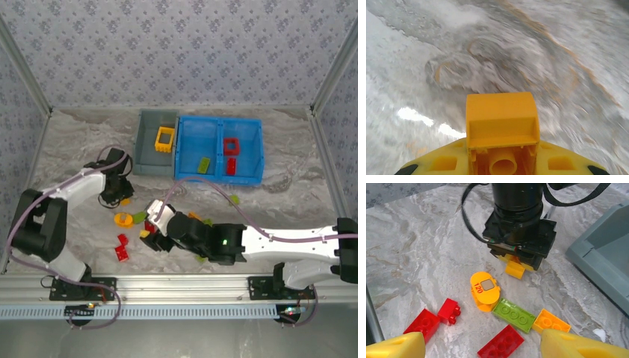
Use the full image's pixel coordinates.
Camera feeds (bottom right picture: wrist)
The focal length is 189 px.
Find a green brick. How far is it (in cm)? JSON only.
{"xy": [514, 315], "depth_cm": 30.5}
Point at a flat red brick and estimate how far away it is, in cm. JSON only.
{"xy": [500, 347], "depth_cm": 26.5}
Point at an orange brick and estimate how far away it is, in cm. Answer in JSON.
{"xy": [551, 322], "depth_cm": 28.6}
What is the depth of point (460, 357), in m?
0.274
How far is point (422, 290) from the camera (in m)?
0.338
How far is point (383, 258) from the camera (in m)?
0.379
